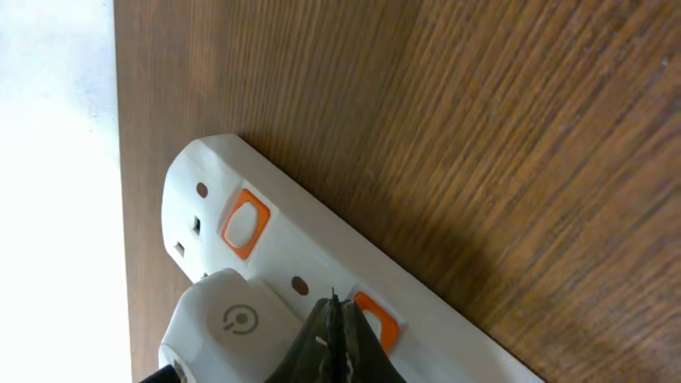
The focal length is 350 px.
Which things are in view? A white power strip with orange-rimmed switches, a white plug adapter, a brown wooden surface and part of a black gripper.
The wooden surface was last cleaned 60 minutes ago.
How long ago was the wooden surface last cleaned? 60 minutes ago
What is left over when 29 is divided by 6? 5
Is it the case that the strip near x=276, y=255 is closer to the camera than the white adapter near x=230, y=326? No.
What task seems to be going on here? plugging in or unplugging an adapter
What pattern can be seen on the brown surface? streaky wood grain
